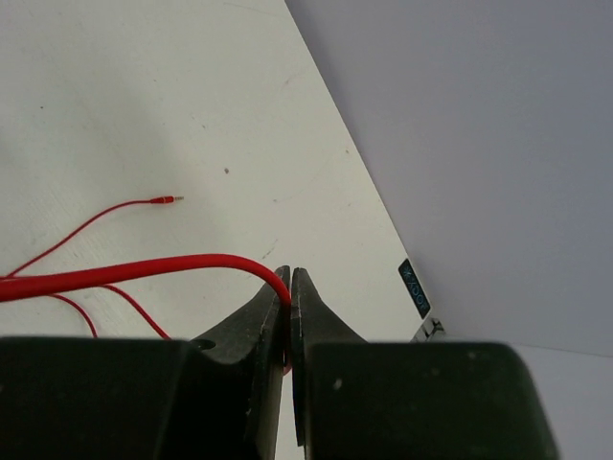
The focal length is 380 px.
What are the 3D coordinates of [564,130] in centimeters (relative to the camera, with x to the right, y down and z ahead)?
(27.4, -11.1, 39.4)

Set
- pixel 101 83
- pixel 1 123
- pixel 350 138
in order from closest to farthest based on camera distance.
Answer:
pixel 1 123 < pixel 101 83 < pixel 350 138

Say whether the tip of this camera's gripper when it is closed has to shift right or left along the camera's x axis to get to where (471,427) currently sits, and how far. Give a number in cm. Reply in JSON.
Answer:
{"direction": "right", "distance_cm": 1.9}

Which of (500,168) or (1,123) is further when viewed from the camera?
(500,168)

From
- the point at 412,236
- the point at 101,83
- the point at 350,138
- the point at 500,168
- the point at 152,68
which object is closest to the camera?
the point at 101,83

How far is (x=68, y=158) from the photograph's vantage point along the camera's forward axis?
1.127ft

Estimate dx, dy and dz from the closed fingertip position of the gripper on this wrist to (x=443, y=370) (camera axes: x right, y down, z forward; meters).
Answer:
(0.018, -0.005, -0.117)

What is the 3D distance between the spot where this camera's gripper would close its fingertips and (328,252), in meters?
0.38

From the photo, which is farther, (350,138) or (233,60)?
(350,138)

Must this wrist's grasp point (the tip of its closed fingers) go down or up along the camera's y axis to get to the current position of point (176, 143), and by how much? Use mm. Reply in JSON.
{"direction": "up", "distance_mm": 117}

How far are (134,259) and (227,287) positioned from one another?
0.10 metres

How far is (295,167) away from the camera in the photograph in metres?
0.50

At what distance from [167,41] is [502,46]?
36.0 centimetres

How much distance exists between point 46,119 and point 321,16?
14.16 inches

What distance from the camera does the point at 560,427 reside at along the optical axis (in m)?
0.46

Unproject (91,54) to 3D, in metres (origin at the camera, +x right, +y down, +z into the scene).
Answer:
(-0.211, -0.178, 0.363)

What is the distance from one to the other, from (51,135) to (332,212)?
342mm

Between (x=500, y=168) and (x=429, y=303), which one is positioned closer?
(x=500, y=168)

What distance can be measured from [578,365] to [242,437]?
620 millimetres

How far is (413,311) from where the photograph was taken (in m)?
0.63

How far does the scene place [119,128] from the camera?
0.37 m

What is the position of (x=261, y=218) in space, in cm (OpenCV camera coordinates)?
(-5.6, -2.1, 46.6)

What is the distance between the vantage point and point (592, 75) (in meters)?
0.35

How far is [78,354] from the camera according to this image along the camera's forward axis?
3.3 centimetres

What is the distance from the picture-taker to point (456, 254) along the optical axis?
0.58 metres

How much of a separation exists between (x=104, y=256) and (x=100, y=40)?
0.704ft

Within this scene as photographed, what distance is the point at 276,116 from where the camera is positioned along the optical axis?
19.39 inches
